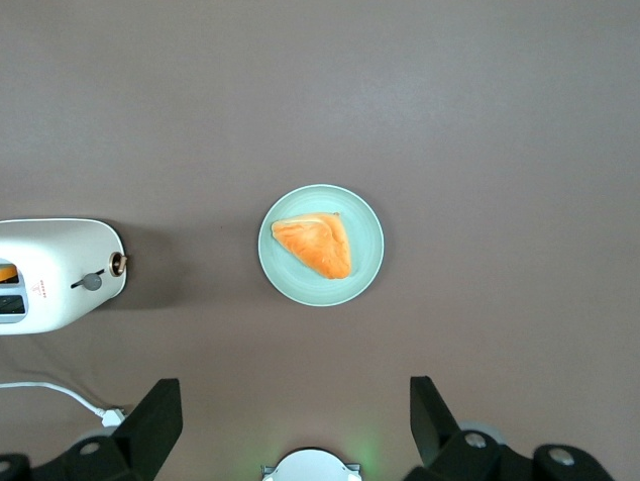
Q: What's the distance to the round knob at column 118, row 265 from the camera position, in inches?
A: It's about 24.1 inches away.
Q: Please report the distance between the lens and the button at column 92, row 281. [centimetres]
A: That's 52.1 centimetres.
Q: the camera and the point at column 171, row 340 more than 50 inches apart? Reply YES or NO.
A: NO
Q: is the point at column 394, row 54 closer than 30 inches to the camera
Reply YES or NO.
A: YES
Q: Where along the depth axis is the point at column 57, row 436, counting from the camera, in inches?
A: Its depth is about 28.8 inches.
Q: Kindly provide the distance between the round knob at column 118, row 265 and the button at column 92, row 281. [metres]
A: About 0.094 metres apart.
